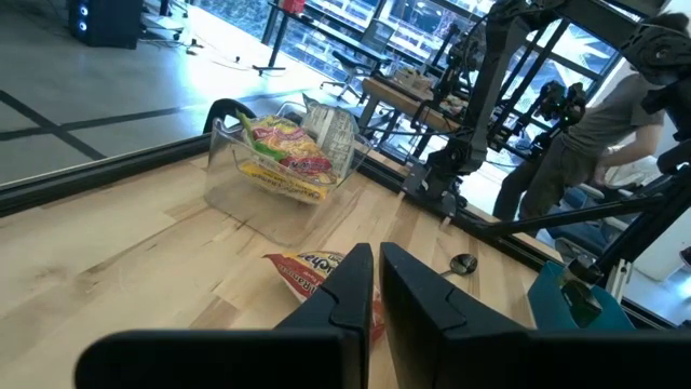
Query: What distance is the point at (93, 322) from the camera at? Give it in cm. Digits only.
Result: 27.4
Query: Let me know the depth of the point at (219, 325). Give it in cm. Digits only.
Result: 31.7
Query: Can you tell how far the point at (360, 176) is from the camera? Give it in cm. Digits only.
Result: 74.6
